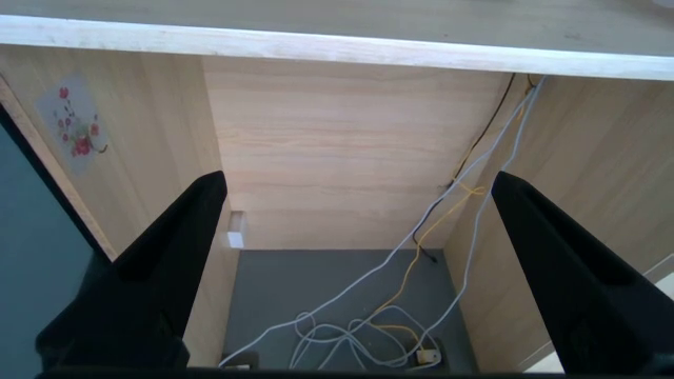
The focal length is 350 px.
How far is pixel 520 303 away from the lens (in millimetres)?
865

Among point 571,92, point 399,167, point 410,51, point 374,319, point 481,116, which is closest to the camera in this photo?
point 410,51

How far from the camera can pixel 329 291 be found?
113.8cm

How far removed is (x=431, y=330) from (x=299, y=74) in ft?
2.71

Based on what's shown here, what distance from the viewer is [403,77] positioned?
2.579ft

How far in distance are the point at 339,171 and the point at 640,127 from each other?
627 millimetres

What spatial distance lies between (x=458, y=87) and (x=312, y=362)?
0.83 metres

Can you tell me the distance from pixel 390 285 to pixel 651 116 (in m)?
0.80

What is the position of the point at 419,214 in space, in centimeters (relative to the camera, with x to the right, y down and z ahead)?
(25.6, 3.4, 113.1)

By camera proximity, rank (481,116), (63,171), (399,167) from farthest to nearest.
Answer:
(399,167) > (481,116) > (63,171)

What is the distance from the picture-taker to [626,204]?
601 mm

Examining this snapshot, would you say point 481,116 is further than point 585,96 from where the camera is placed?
Yes

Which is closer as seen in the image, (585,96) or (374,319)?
(585,96)

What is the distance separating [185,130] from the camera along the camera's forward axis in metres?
0.62

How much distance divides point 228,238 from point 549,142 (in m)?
0.83

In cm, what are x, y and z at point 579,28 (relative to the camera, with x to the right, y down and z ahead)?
(18.7, -13.8, 27.5)

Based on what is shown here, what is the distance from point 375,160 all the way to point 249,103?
0.36 metres

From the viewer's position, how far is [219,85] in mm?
750

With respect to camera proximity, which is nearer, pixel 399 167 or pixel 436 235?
pixel 399 167

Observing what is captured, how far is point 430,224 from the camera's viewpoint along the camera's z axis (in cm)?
115.8

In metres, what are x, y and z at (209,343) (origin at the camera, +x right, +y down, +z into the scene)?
(-0.316, 0.338, 0.862)

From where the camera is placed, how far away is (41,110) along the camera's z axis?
28.1 centimetres

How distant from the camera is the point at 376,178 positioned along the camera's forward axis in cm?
100.5
